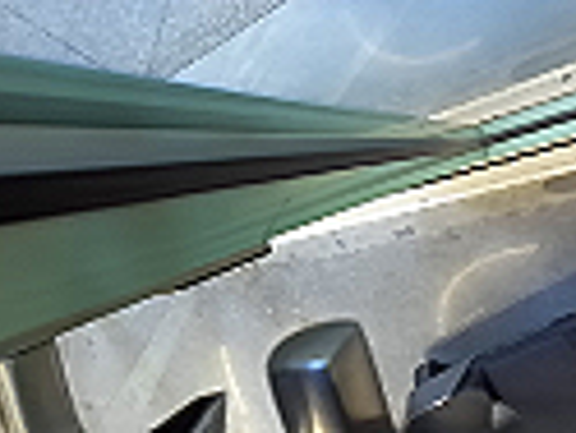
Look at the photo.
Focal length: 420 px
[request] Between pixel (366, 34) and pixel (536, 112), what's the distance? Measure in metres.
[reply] Just about 0.590 m.
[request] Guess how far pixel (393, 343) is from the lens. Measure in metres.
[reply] The camera is 1.193 m from pixel (393, 343).
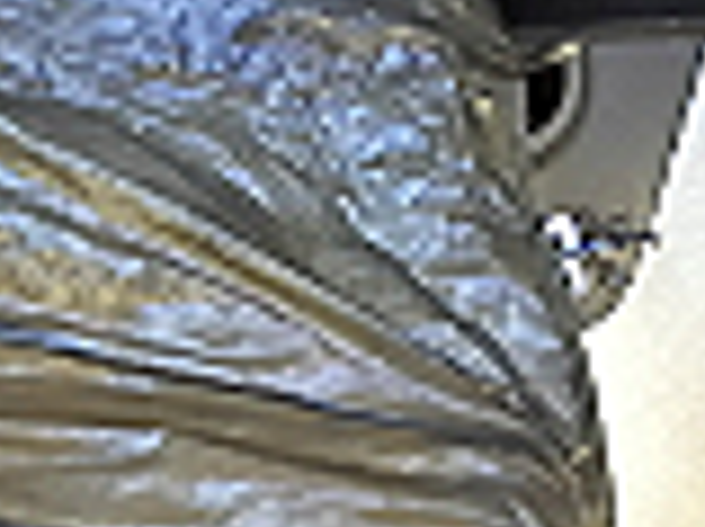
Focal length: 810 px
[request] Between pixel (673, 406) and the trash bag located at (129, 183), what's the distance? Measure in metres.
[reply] Just about 1.086 m.
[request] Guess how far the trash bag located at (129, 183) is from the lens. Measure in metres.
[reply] The camera is 0.125 m from the trash bag located at (129, 183).
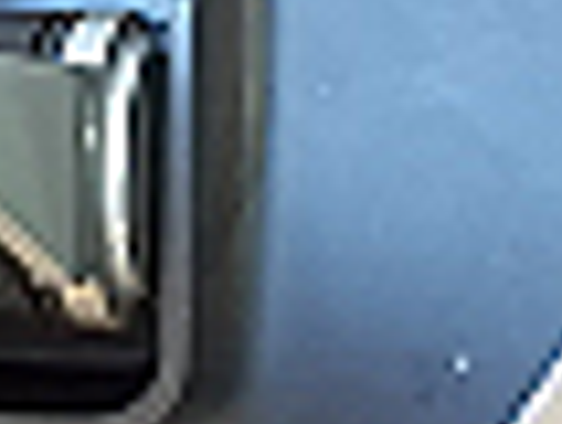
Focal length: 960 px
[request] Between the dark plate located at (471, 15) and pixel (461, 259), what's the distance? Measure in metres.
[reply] Just about 0.096 m.
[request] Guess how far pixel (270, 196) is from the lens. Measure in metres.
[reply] The camera is 0.396 m from pixel (270, 196).
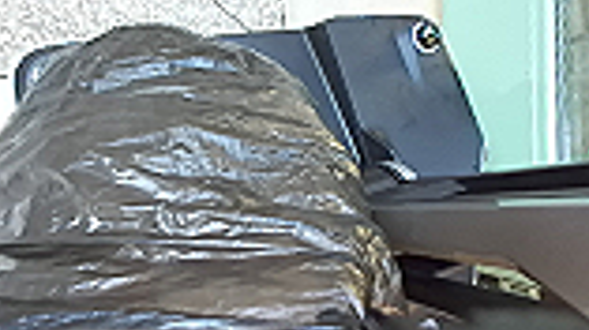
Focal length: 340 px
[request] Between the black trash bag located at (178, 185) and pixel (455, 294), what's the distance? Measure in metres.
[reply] Just about 0.179 m.
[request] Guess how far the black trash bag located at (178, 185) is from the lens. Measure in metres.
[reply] The camera is 0.155 m from the black trash bag located at (178, 185).
